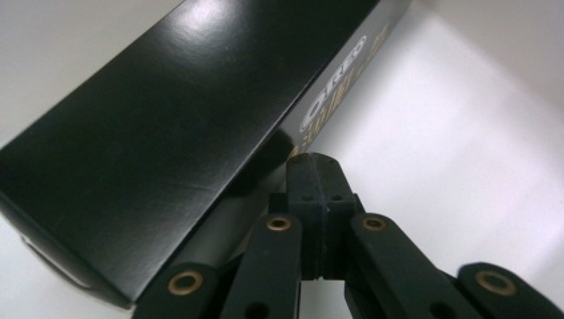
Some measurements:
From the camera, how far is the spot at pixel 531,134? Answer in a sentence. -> From the viewpoint of this photo, the spot at pixel 531,134 is 5.5 inches away.
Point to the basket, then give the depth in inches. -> I can't see the basket here.
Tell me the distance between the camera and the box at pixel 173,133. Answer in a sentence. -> The distance from the camera to the box at pixel 173,133 is 3.2 inches.
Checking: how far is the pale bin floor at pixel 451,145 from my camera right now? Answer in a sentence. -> The camera's distance to the pale bin floor at pixel 451,145 comes out to 5.3 inches.
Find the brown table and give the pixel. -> I can't find the brown table in this picture.
